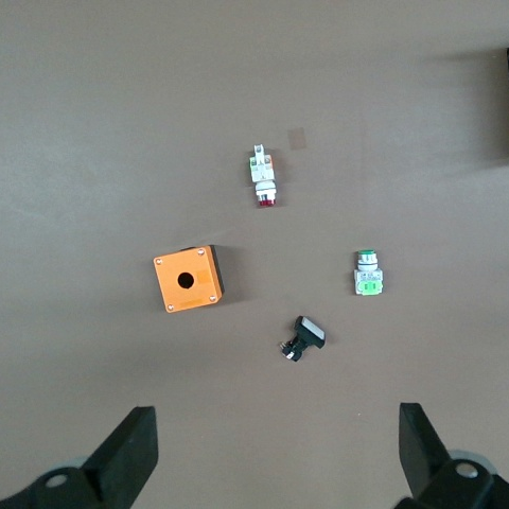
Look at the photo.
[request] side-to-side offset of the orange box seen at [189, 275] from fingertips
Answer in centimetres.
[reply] left 14.9
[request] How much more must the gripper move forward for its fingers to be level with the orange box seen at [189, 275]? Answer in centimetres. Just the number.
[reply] 39.2
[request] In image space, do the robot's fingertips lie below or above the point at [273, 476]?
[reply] above
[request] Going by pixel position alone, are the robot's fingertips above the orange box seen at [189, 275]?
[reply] no
